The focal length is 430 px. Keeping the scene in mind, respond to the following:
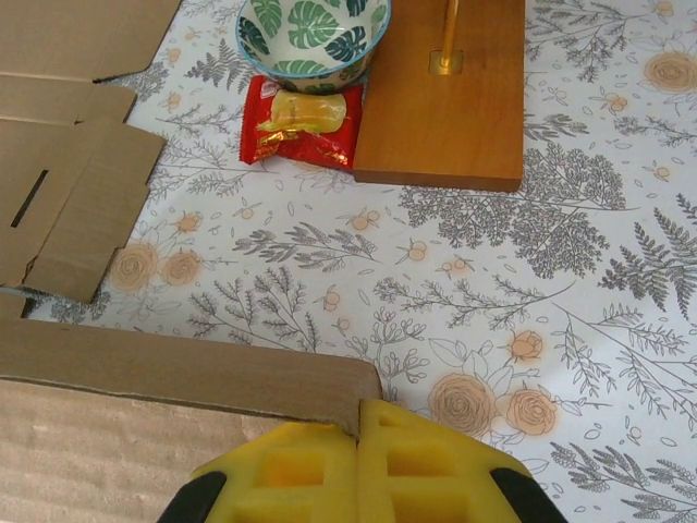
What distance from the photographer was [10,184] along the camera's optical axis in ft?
1.217

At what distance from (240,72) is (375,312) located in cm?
26.1

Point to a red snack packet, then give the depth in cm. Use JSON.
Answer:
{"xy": [300, 120], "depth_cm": 32.9}

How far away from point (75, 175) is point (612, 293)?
0.407 metres

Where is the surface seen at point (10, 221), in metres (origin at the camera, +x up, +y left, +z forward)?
(0.033, 0.290, 0.357)

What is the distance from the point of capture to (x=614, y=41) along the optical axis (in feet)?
1.132

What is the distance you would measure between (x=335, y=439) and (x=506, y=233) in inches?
9.99

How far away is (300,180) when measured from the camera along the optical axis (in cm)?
33.6

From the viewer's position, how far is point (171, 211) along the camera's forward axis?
342 millimetres

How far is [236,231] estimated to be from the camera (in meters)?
0.327

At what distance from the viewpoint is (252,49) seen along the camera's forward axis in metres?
0.333

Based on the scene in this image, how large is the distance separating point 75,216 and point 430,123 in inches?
11.20

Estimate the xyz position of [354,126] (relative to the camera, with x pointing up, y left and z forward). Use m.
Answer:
(0.103, -0.002, 0.327)

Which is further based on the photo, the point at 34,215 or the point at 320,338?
the point at 34,215

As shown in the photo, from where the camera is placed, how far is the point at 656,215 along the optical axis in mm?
286

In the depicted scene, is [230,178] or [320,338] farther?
[230,178]

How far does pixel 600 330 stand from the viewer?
26.4 cm

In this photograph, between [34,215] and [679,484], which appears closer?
[679,484]
